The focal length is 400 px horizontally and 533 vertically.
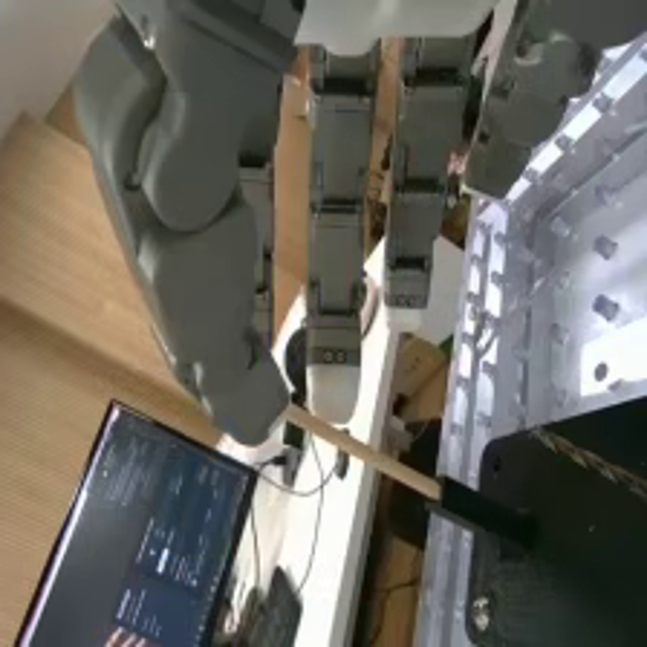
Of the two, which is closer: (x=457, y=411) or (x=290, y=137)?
(x=457, y=411)

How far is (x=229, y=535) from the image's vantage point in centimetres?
78.4

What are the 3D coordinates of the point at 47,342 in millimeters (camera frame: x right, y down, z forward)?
(-1694, 93, 2375)

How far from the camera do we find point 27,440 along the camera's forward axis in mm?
2226

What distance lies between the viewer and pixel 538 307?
0.22 metres

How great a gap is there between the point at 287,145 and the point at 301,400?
102.23 inches

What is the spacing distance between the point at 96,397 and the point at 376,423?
235.4cm

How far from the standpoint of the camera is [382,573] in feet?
5.41

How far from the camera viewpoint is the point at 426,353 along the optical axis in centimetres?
196.4

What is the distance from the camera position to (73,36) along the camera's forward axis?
2.62 metres

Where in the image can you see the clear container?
[486,310]

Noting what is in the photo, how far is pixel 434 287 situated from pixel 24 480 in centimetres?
248.7

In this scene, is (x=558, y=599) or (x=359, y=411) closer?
(x=558, y=599)

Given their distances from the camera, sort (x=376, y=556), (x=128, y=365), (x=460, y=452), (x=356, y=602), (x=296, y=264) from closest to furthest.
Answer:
1. (x=460, y=452)
2. (x=356, y=602)
3. (x=376, y=556)
4. (x=128, y=365)
5. (x=296, y=264)

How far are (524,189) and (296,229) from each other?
9.402 ft

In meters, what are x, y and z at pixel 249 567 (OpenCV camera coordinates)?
(-0.191, 0.455, 0.968)

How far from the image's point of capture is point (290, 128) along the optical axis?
3283mm

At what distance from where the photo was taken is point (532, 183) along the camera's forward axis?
25.7 cm

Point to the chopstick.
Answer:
[379,460]
